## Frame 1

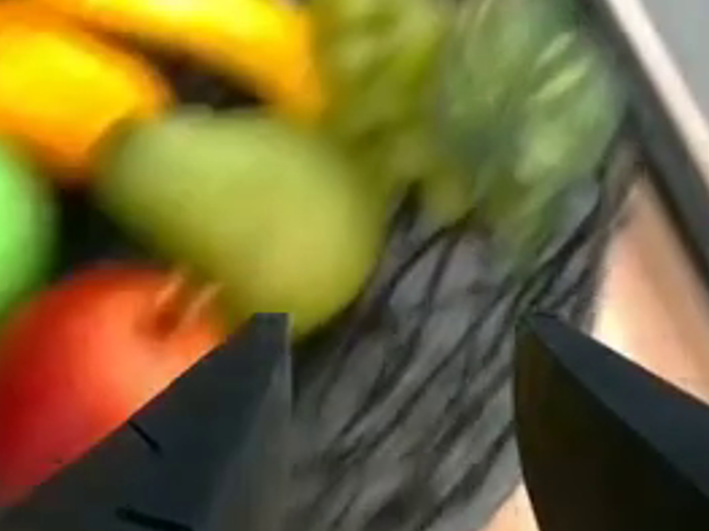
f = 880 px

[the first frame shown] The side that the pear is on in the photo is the left.
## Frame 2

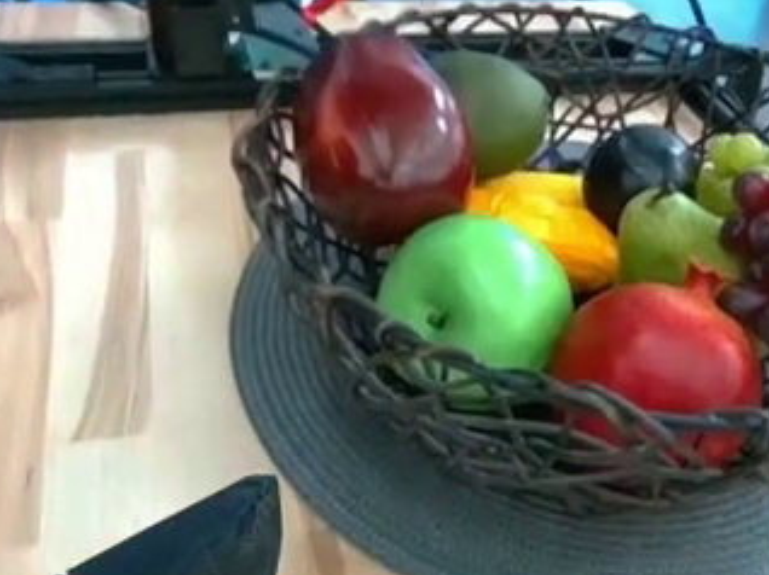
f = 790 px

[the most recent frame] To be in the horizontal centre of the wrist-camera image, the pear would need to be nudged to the left.
